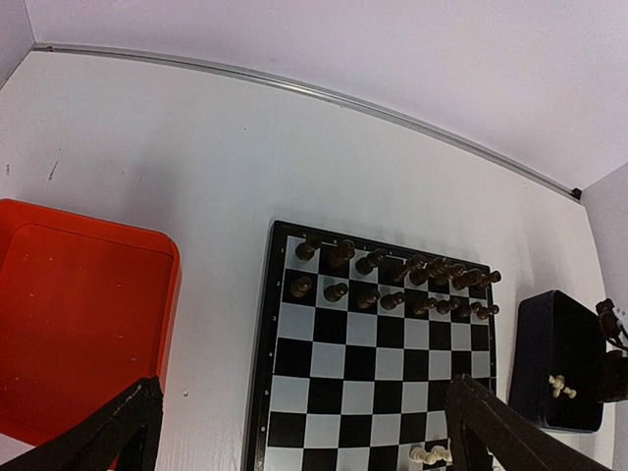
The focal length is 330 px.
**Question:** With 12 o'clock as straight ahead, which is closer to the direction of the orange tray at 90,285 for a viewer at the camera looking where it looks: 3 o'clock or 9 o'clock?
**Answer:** 9 o'clock

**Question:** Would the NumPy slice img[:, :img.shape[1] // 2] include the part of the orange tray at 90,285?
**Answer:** yes

